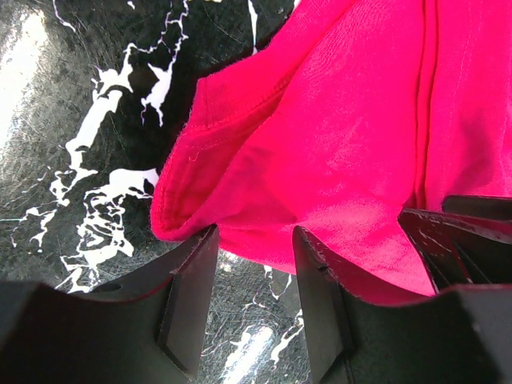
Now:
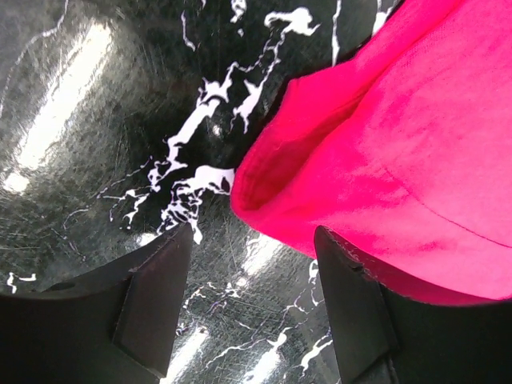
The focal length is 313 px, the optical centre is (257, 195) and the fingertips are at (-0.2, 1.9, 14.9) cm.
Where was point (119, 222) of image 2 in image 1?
[26, 246]
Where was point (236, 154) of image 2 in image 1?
[155, 152]
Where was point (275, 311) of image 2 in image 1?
[233, 312]
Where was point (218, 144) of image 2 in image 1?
[130, 142]
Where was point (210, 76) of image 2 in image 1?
[102, 62]
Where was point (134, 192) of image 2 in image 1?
[36, 210]
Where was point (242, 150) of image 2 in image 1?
[162, 148]
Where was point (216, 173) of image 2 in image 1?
[135, 175]
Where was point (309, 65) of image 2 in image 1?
[225, 38]
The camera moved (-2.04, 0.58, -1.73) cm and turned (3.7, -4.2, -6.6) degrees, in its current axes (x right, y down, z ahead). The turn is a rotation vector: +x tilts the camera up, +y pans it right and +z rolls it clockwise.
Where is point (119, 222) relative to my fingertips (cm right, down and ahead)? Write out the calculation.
In image 1: (26, 246)
Lens distortion: small
Corrected for the turn = (26, 246) rotated by (-3.7, 4.2, 6.6) degrees = (52, 239)
Disparity in x = 52 - 119 = -67 px
Pixels from centre = 52 - 257 = -205 px
Depth = (focal length × move right - pixels from centre × move ahead) / disparity = (313 × (-2.04) - (-205) × (-1.73)) / (-67) = (-638.52 - 354.65) / (-67) = -993.17 / (-67) = 14.8 cm
Right of the camera = (x - centre x) × depth / focal length = (119 - 257) × 14.8 / 313 = -6.5 cm
Down from the camera = (y - centre y) × depth / focal length = (222 - 195) × 14.8 / 313 = 1.3 cm
Offset = (right, down, depth) - fingertips = (-6.5, 1.3, 14.8) - (-0.2, 1.9, 14.9) = (-6.3, -0.6, -0.1) cm
Between the fingers? no
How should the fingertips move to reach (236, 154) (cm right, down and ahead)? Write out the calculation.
In image 1: (155, 152)
Lens distortion: small
Corrected for the turn = (155, 152) rotated by (-3.7, 4.2, 6.6) degrees = (185, 163)
Disparity in x = 185 - 236 = -51 px
Pixels from centre = 185 - 257 = -72 px
Depth = (focal length × move right - pixels from centre × move ahead) / disparity = (313 × (-2.04) - (-72) × (-1.73)) / (-51) = (-638.52 - 124.56) / (-51) = -763.08 / (-51) = 15.0 cm
Right of the camera = (x - centre x) × depth / focal length = (236 - 257) × 15.0 / 313 = -1.0 cm
Down from the camera = (y - centre y) × depth / focal length = (154 - 195) × 15.0 / 313 = -2.0 cm
Offset = (right, down, depth) - fingertips = (-1.0, -2.0, 15.0) - (-0.2, 1.9, 14.9) = (-0.8, -3.9, 0.1) cm
Between the fingers? no
